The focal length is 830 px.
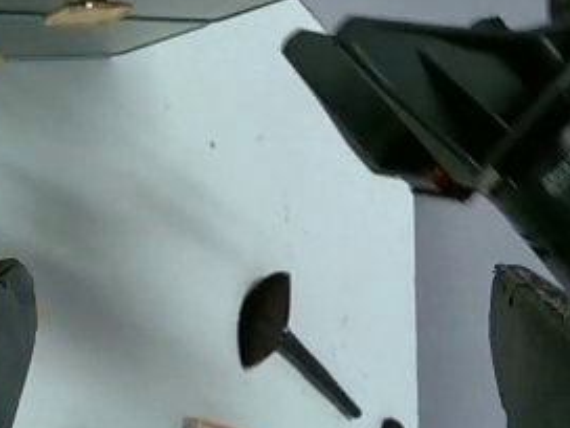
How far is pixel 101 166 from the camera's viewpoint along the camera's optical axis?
52.1cm

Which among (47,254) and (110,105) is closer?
(47,254)

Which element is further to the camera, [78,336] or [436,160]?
[78,336]

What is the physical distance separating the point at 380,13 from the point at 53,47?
1.452 ft

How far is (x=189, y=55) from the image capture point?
2.060 feet

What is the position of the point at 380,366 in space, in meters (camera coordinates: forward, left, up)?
(0.821, -0.095, -0.150)

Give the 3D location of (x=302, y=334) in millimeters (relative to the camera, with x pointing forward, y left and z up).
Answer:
(699, -15, -101)

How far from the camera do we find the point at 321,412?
70.4 centimetres

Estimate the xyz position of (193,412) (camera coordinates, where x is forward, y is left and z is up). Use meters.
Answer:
(0.558, 0.061, -0.133)

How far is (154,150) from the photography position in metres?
0.571

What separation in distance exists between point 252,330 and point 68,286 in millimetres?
181

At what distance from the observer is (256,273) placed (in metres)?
0.656

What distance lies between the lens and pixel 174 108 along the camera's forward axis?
60.0cm

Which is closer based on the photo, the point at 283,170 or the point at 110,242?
the point at 110,242

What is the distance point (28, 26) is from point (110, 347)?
20.2 cm

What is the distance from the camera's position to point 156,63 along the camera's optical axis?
58.8 centimetres

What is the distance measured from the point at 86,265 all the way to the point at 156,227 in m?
0.073

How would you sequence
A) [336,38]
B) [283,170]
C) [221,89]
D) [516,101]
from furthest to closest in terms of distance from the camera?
[283,170] > [221,89] > [516,101] > [336,38]

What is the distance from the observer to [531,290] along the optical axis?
124 mm

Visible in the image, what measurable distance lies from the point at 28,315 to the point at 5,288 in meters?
0.015

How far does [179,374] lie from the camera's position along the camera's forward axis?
1.816ft

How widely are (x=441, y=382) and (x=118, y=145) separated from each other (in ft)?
1.781

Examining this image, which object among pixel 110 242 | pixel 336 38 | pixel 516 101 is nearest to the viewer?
pixel 336 38
